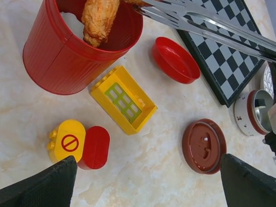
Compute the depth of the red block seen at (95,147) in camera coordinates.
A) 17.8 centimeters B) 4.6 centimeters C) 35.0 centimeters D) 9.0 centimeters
C
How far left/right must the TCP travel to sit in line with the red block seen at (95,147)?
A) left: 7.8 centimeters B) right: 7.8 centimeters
A
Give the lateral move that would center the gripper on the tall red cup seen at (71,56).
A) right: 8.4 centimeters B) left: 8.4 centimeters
B
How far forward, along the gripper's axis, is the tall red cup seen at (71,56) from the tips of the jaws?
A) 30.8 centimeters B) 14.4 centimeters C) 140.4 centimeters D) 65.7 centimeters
B
